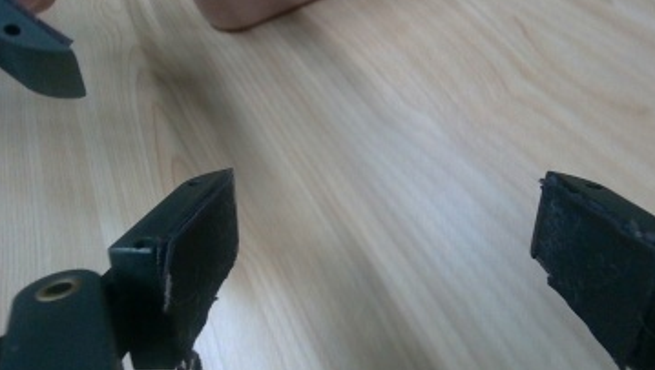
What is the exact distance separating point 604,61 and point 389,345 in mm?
201

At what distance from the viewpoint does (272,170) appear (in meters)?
0.211

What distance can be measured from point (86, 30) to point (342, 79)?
0.205m

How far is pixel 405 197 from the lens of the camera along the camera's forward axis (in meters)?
0.191

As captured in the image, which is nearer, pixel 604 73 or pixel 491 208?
pixel 491 208

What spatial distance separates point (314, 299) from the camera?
172 millimetres

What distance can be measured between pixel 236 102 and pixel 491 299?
0.175 metres

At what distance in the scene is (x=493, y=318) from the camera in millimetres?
157

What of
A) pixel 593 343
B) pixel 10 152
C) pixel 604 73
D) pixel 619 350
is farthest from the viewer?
pixel 10 152

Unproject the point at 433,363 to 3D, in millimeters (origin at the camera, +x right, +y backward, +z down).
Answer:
(41, -152, 69)

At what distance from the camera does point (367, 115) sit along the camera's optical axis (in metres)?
0.222

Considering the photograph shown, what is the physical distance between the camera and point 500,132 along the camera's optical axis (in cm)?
20.3

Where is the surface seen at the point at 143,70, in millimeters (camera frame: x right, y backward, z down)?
(-123, -268, -77)

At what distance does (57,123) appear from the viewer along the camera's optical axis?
25.2cm

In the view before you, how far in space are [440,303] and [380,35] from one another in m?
0.174

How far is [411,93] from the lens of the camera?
226mm

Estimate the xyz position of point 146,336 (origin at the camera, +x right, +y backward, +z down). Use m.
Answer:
(-0.031, -0.069, 0.026)

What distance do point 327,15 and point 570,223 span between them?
0.776 ft

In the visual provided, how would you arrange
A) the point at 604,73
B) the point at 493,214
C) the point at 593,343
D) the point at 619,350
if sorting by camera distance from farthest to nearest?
the point at 604,73
the point at 493,214
the point at 593,343
the point at 619,350

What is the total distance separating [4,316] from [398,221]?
186 millimetres

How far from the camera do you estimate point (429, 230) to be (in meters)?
0.180

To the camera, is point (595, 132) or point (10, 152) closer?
point (595, 132)

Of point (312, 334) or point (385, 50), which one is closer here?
point (312, 334)
